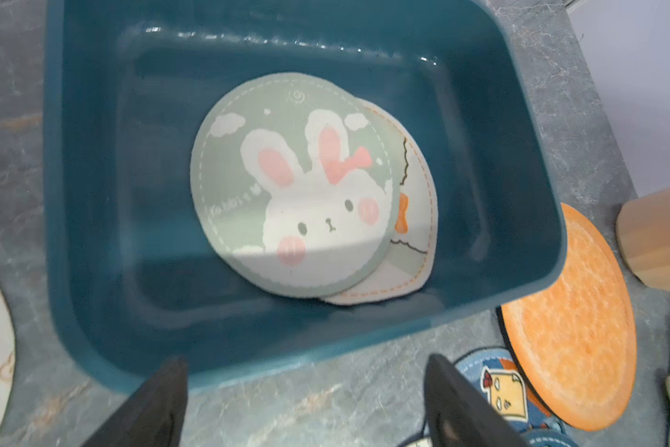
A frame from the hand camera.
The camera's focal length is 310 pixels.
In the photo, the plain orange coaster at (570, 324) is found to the right of the gripper.
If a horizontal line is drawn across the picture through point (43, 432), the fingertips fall above it.
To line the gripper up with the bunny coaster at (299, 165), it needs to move 2 mm to the right.
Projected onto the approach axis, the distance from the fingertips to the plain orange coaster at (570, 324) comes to 169 mm.
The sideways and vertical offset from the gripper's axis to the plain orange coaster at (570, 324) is 283 mm to the right and 166 mm down.
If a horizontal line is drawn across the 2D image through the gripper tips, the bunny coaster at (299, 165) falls above it.
